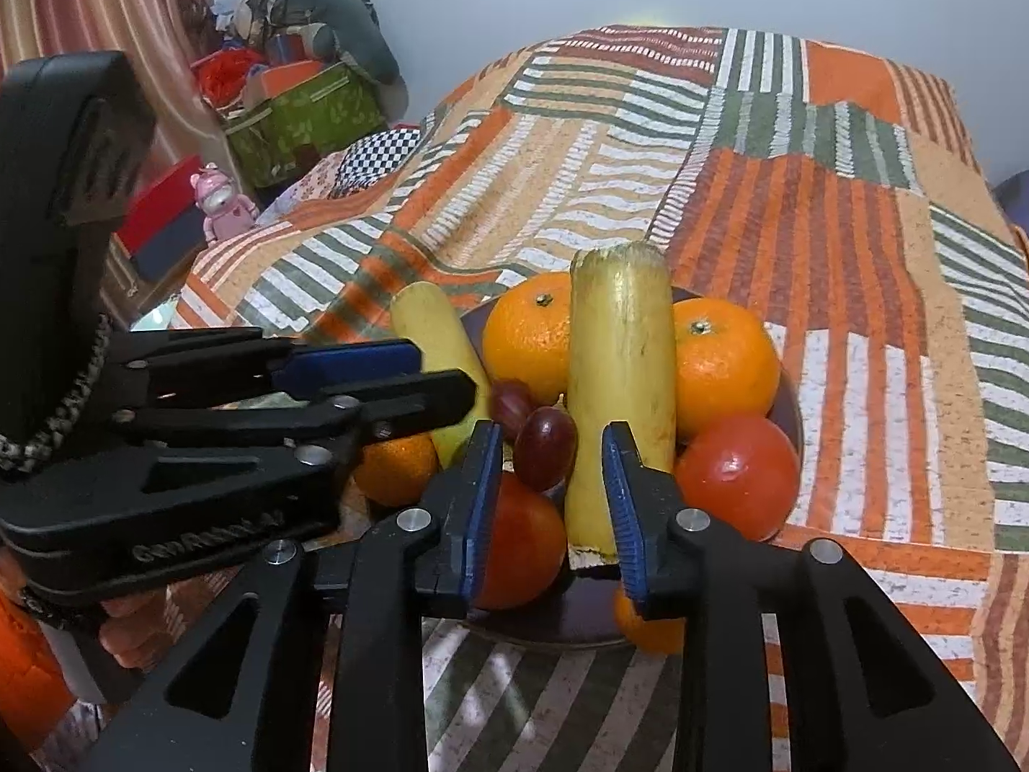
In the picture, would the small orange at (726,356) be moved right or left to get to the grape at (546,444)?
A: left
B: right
A
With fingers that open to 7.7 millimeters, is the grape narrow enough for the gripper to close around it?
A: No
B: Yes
A
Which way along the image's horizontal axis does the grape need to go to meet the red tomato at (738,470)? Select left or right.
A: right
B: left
A
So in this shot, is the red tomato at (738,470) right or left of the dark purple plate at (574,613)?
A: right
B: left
A
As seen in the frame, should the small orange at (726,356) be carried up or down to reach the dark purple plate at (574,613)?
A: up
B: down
B
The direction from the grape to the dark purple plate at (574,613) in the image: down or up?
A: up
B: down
B
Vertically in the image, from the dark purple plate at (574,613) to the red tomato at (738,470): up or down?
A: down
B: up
B
